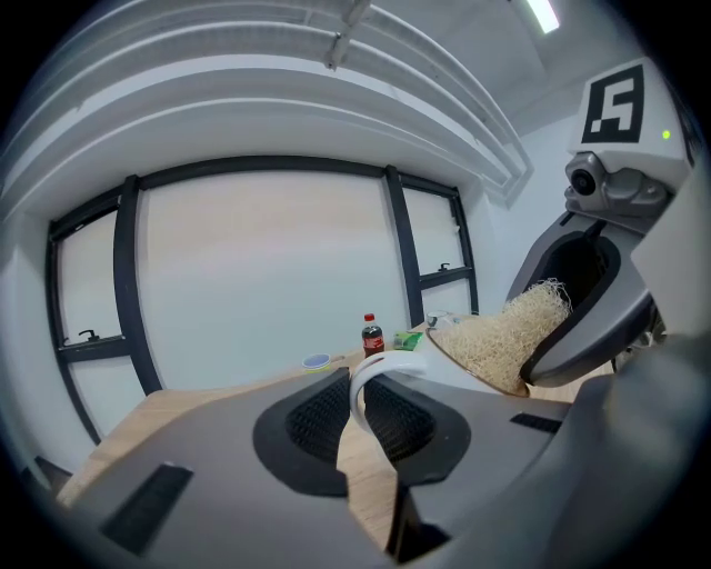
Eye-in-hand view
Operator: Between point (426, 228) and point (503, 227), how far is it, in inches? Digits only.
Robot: 36.5
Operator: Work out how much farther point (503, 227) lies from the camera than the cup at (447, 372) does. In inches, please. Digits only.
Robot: 48.4
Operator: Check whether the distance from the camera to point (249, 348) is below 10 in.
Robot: No.
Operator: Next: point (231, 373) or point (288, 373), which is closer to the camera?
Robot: point (288, 373)
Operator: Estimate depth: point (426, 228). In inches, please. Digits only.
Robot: 49.8
